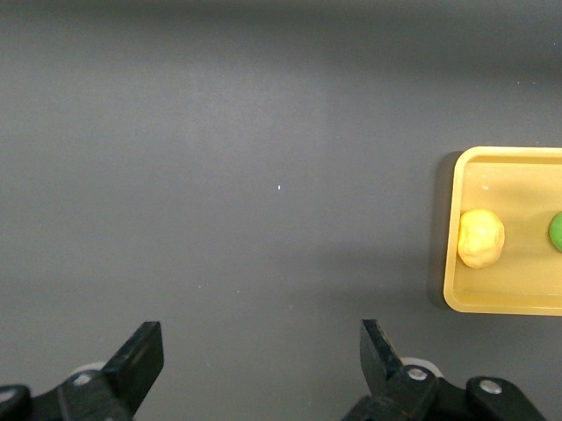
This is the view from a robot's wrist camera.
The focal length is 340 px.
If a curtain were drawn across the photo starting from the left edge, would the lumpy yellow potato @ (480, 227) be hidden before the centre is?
no

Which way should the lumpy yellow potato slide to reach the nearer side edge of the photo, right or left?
right

